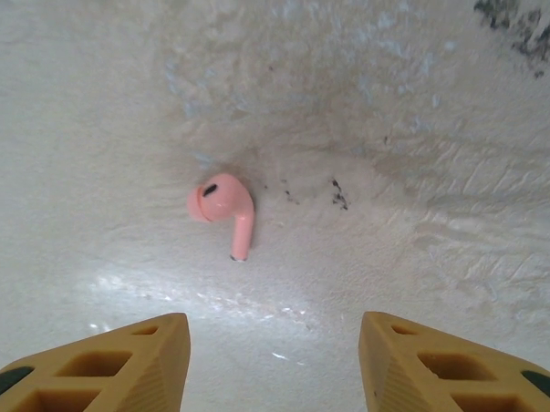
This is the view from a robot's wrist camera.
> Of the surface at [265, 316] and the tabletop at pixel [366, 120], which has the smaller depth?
That would be the tabletop at pixel [366, 120].
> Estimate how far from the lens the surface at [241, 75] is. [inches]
Its depth is about 4.6 inches.
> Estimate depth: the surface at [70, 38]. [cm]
Approximately 12.1 centimetres.
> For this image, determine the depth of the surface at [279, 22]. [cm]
Estimated at 11.1 centimetres.
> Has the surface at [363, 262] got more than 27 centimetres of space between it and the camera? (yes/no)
no
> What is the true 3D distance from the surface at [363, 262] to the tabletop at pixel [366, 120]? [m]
Estimated: 0.050 metres.
